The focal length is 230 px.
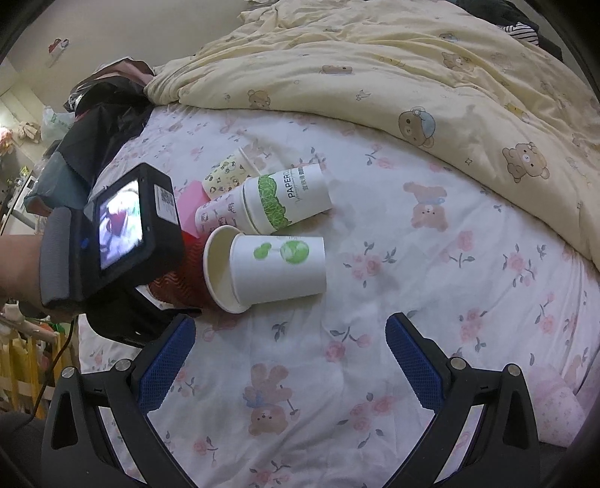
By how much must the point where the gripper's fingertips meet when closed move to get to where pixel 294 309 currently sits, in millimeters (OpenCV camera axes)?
(3, 25, 101)

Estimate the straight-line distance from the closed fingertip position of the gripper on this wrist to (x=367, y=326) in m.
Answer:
0.11

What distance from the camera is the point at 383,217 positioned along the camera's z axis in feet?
0.77

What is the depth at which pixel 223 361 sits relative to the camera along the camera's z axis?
225 mm

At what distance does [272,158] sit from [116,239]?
26.4cm

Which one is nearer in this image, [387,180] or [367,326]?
[367,326]

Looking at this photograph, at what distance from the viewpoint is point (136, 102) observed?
2.444 feet

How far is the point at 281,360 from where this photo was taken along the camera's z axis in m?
0.21

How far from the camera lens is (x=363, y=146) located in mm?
281

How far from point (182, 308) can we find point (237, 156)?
192mm

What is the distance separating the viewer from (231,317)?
24.5 centimetres

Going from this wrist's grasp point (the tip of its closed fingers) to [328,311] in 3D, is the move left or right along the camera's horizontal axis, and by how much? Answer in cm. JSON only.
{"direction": "right", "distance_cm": 3.6}

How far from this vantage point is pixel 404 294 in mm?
200

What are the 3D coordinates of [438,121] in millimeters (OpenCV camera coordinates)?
(178, -154, 204)

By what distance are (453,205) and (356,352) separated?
19.0 cm

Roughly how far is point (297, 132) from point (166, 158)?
310 millimetres

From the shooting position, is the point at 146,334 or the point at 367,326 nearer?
the point at 146,334

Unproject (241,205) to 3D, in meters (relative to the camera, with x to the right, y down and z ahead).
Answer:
(-0.051, -0.046, 0.235)

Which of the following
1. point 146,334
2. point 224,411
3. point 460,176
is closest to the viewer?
point 146,334

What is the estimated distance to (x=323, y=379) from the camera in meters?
0.19

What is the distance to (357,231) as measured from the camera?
0.24 meters

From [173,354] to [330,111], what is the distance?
1.158ft

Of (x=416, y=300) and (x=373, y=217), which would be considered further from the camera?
(x=373, y=217)

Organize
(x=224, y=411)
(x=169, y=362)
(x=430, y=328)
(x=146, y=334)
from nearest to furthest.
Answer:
(x=169, y=362) < (x=146, y=334) < (x=430, y=328) < (x=224, y=411)

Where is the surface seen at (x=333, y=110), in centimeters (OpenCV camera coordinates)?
(6.4, -20.8, 29.5)

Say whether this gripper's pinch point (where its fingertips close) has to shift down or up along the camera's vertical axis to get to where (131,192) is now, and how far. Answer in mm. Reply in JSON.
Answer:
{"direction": "up", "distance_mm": 73}

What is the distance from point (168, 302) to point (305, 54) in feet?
1.64
